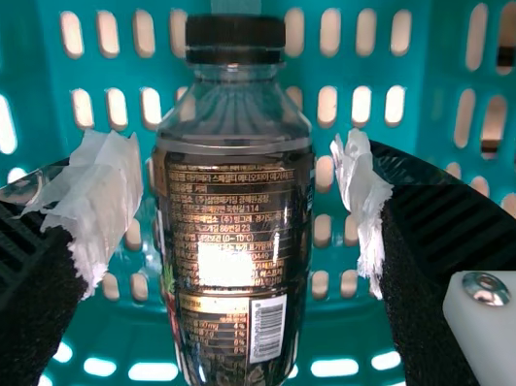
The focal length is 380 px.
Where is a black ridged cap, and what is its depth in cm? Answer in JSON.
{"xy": [219, 39], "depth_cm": 13.7}
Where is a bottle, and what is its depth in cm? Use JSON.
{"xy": [233, 158], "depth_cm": 13.1}
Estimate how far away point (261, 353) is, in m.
0.155
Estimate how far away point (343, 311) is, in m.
0.231
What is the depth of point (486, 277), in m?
0.067
